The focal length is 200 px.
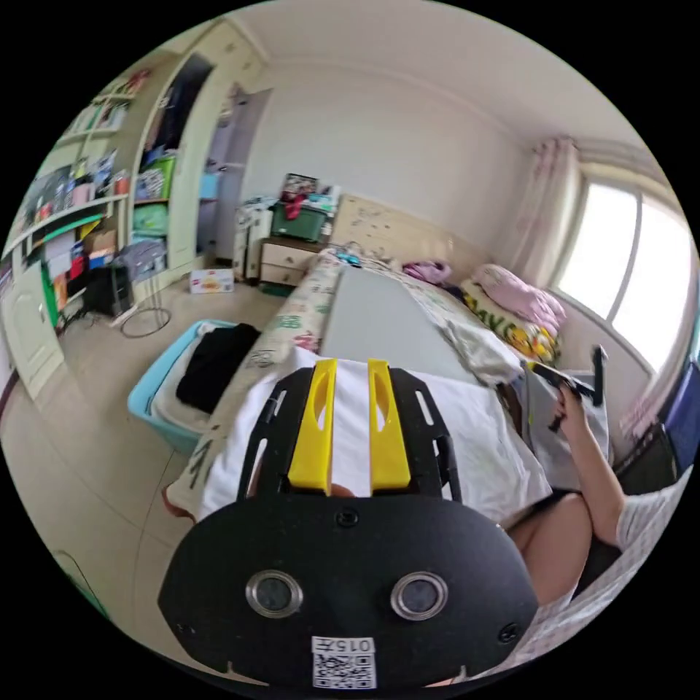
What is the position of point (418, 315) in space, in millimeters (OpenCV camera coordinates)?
(396, -239, 1161)

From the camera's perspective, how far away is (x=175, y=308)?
1.46 metres

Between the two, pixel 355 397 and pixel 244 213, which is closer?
pixel 355 397

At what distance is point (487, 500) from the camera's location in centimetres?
31.6

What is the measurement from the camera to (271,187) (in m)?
2.00

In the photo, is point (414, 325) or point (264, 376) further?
point (414, 325)

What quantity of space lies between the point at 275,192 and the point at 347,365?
278.6 cm

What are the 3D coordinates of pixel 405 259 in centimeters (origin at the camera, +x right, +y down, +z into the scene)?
(74.6, -133.8, 260.2)

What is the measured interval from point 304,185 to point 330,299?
88.53 inches

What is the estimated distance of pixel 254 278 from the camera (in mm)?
2200

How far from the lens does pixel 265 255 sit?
194.6cm

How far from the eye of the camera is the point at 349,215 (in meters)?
2.27

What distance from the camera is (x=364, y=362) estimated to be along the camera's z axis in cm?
58.4

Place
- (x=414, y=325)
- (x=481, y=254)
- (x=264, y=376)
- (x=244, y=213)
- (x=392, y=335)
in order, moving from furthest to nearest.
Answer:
1. (x=481, y=254)
2. (x=244, y=213)
3. (x=414, y=325)
4. (x=392, y=335)
5. (x=264, y=376)

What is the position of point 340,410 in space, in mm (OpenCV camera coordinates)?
(-24, 116, 421)

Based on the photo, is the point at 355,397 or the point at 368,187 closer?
the point at 355,397

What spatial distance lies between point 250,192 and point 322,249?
1409mm

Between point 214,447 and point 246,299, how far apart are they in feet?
6.68

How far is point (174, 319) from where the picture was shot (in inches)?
53.72

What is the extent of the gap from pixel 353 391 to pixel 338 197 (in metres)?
2.71

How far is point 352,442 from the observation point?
364 millimetres

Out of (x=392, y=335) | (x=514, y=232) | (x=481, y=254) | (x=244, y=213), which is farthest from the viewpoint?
(x=481, y=254)

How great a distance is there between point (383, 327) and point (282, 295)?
1757 mm
